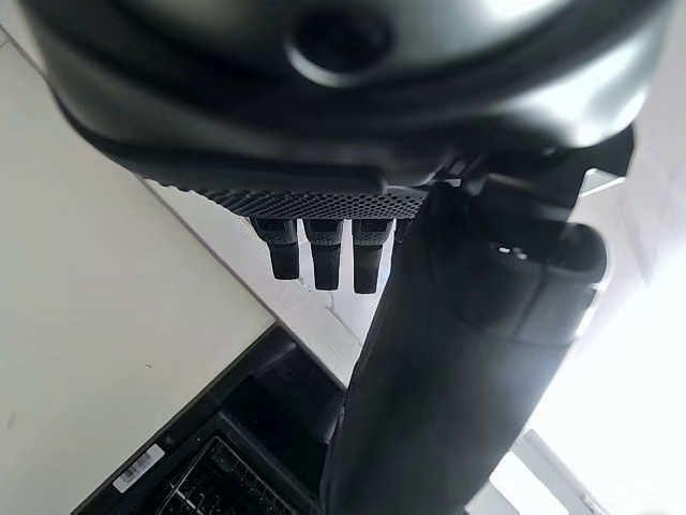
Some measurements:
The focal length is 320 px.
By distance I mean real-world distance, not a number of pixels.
The vector from the spot at pixel (411, 237) to the spot at pixel (185, 432) has a length of 16.2 inches.
Going straight from the spot at pixel (123, 496) to the spot at pixel (563, 176) covers 19.8 inches.
Measured from the camera, the spot at pixel (411, 237) is 2.8 inches away.
